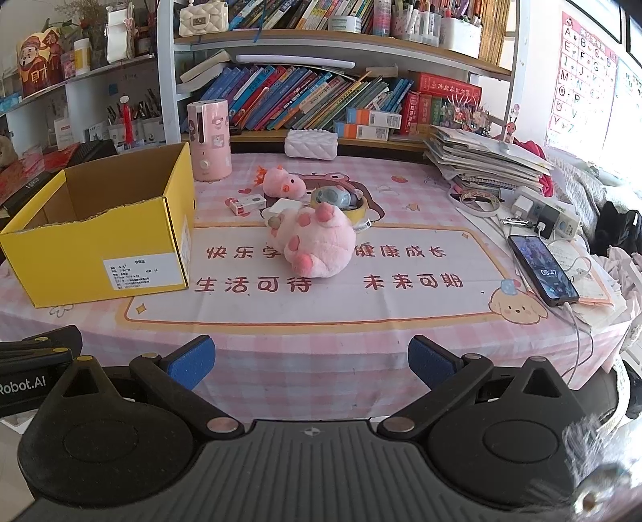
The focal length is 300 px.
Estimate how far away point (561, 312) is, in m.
0.30
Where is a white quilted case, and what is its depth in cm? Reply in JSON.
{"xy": [310, 143], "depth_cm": 64.7}
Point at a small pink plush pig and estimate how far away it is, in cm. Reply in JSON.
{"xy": [283, 182], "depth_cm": 48.0}
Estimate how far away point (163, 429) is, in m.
0.05
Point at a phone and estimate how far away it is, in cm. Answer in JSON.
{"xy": [541, 268], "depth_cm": 36.2}
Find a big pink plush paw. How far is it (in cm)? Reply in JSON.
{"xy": [317, 245], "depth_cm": 31.2}
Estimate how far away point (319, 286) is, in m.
0.34
